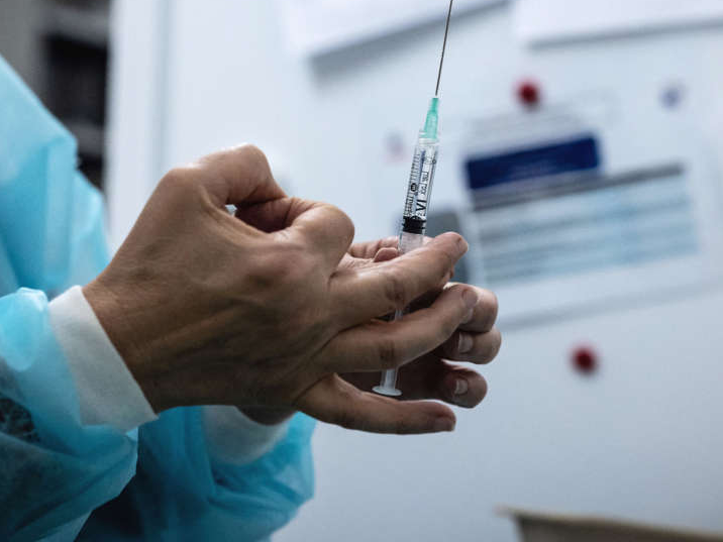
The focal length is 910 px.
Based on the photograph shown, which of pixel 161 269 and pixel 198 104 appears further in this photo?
pixel 198 104

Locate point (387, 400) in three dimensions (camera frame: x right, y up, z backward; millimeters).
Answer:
(18, -87, -627)

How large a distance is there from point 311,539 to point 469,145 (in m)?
0.57

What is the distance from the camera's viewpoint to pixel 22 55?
284cm

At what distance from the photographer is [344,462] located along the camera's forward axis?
1260 millimetres

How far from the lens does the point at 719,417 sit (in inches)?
44.2

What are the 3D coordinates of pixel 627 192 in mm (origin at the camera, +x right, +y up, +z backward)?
(340, 100, -1141)

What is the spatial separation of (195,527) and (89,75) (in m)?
2.60

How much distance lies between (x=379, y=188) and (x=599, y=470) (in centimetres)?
47

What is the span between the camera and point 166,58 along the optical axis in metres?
1.35

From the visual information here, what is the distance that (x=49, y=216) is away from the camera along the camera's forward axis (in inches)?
34.1

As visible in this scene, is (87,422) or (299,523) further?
(299,523)

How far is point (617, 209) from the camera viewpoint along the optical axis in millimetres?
1145

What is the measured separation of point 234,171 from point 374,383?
241 millimetres

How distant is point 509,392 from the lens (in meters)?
1.19

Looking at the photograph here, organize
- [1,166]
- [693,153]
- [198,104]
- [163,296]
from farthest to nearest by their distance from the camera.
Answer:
[198,104] > [693,153] > [1,166] > [163,296]

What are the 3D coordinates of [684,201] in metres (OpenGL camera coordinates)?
(0.41, 0.09, -1.12)

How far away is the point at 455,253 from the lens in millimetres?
616

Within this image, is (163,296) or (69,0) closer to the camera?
(163,296)

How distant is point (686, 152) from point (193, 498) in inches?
28.8

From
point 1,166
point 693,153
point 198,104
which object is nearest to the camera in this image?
point 1,166

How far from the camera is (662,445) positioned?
1141mm

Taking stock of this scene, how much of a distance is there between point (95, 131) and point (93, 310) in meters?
2.57
